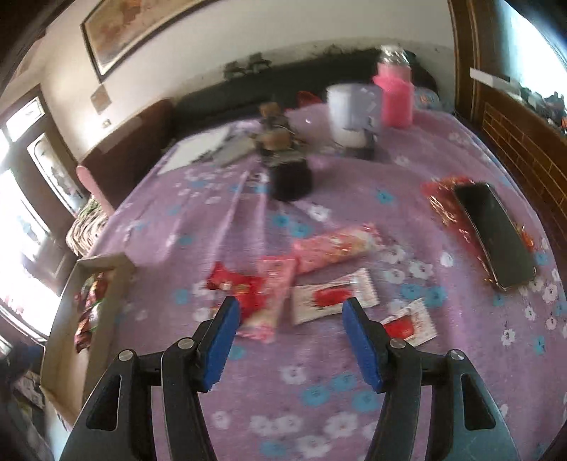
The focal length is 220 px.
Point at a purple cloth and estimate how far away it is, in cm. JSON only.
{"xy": [296, 397], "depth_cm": 14.8}
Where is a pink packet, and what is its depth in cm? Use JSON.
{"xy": [318, 251], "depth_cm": 21.6}
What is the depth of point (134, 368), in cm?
5.5
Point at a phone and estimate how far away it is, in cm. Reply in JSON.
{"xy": [473, 195], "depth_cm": 20.9}
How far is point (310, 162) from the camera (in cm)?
32.6
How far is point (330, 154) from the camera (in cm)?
34.1
